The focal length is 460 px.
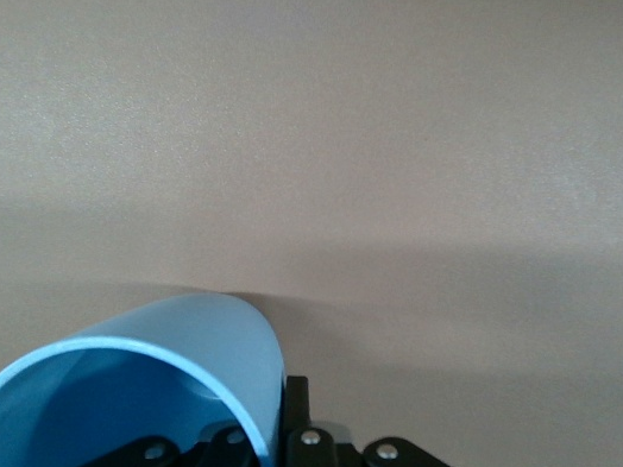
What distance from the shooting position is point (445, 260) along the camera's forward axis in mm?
208

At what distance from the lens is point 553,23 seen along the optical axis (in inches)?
7.86

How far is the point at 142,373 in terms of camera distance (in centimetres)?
19.1

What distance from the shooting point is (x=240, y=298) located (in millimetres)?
210

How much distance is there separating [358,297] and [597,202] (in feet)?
0.38

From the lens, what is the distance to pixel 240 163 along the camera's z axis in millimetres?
205

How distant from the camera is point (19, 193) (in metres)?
0.21

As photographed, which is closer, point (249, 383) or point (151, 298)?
point (249, 383)

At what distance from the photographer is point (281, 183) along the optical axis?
0.21m

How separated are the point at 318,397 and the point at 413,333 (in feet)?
0.17

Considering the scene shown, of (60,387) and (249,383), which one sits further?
(60,387)

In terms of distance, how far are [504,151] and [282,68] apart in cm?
10.5

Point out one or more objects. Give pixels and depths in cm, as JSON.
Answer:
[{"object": "cup", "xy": [136, 401], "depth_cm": 18.3}]

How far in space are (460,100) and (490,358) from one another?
118 millimetres

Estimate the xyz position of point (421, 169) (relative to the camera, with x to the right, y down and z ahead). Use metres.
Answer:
(0.049, -0.029, 0.205)

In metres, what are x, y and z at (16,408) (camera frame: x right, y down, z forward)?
(-0.080, 0.048, 0.124)

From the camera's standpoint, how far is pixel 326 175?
0.20 metres
